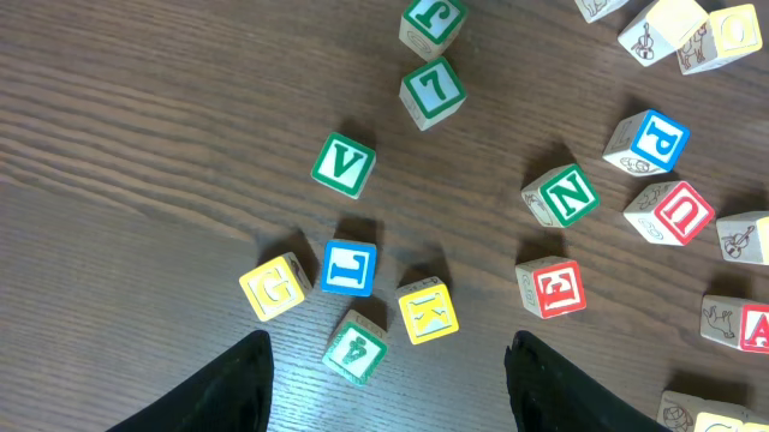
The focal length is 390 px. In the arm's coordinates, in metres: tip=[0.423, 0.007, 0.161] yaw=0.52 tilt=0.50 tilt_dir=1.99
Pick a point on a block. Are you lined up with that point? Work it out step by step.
Block: pixel (434, 95)
Going straight down, the gripper lands at: (372, 282)
Error right in the image ≈ 0.036 m
Error up in the image ≈ 0.113 m
Image right, in the arm's axes = (cos(yaw), sin(yaw)) = (cos(0.52), sin(0.52)) = (0.868, 0.497)
Image up, in the arm's axes = (-sin(yaw), cos(yaw)) = (-0.497, 0.868)
Move = error right · image right + error up · image up = 0.036 · (0.868, 0.497) + 0.113 · (-0.497, 0.868) = (-0.025, 0.116) m
Target = tip + move = (0.423, 0.007) + (-0.025, 0.116) = (0.398, 0.123) m
Distance to move = √((-0.025)² + 0.116²) = 0.119 m
Lined up (within 0.02 m)? 0.119 ≥ 0.02, so no
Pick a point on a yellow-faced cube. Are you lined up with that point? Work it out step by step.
Yellow-faced cube: pixel (276, 283)
Going straight down, the gripper lands at: (372, 282)
Error right in the image ≈ -0.056 m
Error up in the image ≈ -0.001 m
Image right, in the arm's axes = (cos(yaw), sin(yaw)) = (cos(0.52), sin(0.52)) = (0.868, 0.497)
Image up, in the arm's axes = (-sin(yaw), cos(yaw)) = (-0.497, 0.868)
Move = error right · image right + error up · image up = -0.056 · (0.868, 0.497) + (-0.001) · (-0.497, 0.868) = (-0.048, -0.029) m
Target = tip + move = (0.423, 0.007) + (-0.048, -0.029) = (0.375, -0.022) m
Distance to move = √((-0.048)² + (-0.029)²) = 0.056 m
Lined up (within 0.02 m)? 0.056 ≥ 0.02, so no
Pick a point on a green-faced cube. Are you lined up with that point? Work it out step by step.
Green-faced cube: pixel (561, 198)
Going straight down, the gripper lands at: (372, 282)
Error right in the image ≈ 0.115 m
Error up in the image ≈ 0.052 m
Image right, in the arm's axes = (cos(yaw), sin(yaw)) = (cos(0.52), sin(0.52)) = (0.868, 0.497)
Image up, in the arm's axes = (-sin(yaw), cos(yaw)) = (-0.497, 0.868)
Move = error right · image right + error up · image up = 0.115 · (0.868, 0.497) + 0.052 · (-0.497, 0.868) = (0.074, 0.102) m
Target = tip + move = (0.423, 0.007) + (0.074, 0.102) = (0.497, 0.109) m
Distance to move = √(0.074² + 0.102²) = 0.126 m
Lined up (within 0.02 m)? 0.126 ≥ 0.02, so no
